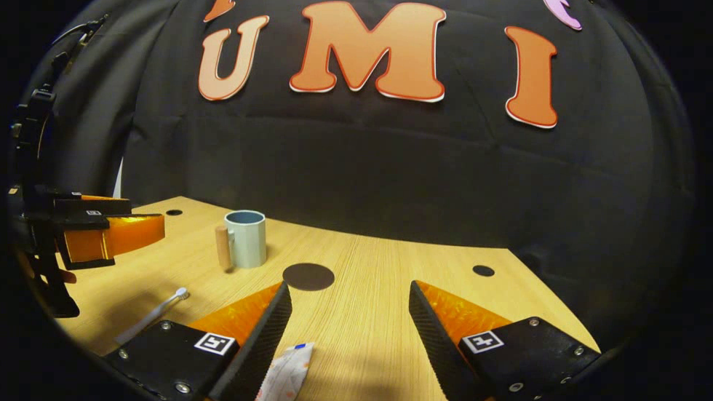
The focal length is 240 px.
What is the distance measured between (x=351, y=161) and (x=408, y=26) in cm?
39.5

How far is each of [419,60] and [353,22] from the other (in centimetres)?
20.0

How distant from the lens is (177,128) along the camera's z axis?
625mm

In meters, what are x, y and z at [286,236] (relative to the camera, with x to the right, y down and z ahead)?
(-0.167, 0.099, 0.535)

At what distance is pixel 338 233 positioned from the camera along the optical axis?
580 mm

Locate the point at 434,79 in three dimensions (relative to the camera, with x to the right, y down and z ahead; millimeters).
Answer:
(169, -285, 410)

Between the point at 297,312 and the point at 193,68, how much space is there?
893mm

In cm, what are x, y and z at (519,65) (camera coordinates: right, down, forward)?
(38.0, -33.6, 34.1)

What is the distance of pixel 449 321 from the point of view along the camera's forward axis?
0.094 m

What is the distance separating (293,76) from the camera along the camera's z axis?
0.482 m

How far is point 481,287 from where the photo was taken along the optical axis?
14.35 inches

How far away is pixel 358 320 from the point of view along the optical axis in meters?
0.283

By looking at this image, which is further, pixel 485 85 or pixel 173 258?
pixel 485 85

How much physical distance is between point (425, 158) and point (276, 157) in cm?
37.1

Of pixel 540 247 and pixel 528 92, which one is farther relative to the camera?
pixel 540 247

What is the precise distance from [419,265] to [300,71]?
22.53 inches

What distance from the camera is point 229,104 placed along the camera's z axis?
0.549 meters

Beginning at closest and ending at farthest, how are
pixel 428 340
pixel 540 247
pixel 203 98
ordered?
1. pixel 428 340
2. pixel 540 247
3. pixel 203 98

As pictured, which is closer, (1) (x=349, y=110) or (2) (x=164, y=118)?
(1) (x=349, y=110)

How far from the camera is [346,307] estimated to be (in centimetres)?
31.1

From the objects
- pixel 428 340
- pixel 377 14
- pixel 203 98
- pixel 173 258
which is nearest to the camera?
pixel 428 340

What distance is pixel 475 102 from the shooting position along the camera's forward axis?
0.411 metres

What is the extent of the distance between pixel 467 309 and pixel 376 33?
57.6 centimetres
